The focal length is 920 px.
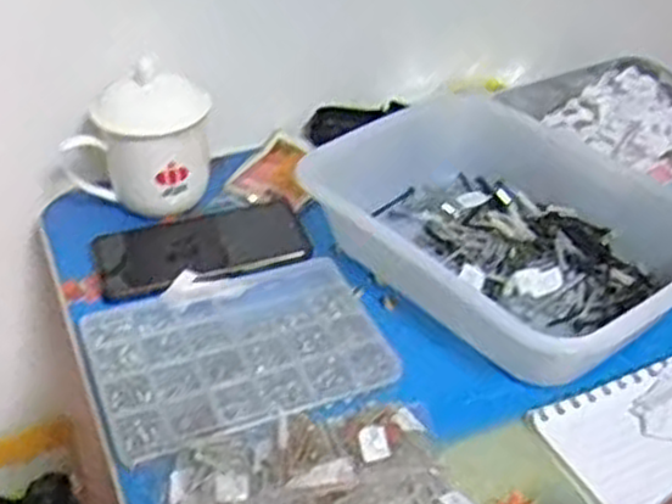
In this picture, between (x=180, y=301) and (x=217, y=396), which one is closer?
(x=217, y=396)

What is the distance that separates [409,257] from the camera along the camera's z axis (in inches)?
24.71

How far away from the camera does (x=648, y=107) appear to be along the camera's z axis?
867 mm

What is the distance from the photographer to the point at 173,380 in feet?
1.996

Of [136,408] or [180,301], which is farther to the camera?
[180,301]

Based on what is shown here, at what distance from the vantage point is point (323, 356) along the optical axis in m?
0.630

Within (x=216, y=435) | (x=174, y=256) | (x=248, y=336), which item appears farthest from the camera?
(x=174, y=256)

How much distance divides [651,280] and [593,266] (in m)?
0.044

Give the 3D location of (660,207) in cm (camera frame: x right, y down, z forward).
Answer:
(24.5, -3.4, 69.6)

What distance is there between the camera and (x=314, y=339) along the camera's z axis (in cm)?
64.2

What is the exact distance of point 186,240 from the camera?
2.585 feet

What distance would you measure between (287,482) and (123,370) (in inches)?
5.69

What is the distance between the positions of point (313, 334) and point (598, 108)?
1.346 feet

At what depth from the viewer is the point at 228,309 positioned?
2.198ft

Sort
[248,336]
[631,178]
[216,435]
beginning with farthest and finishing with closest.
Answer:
[631,178]
[248,336]
[216,435]

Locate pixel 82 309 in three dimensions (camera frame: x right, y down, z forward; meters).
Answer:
(-0.188, 0.043, 0.681)

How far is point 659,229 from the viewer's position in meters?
0.697

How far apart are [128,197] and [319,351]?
0.762ft

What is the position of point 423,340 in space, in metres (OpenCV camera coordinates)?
(0.063, 0.064, 0.664)

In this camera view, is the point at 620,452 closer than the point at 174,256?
Yes

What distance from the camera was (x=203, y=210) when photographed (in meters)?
0.790

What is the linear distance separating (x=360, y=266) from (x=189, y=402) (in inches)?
7.67

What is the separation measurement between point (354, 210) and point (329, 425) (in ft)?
0.538
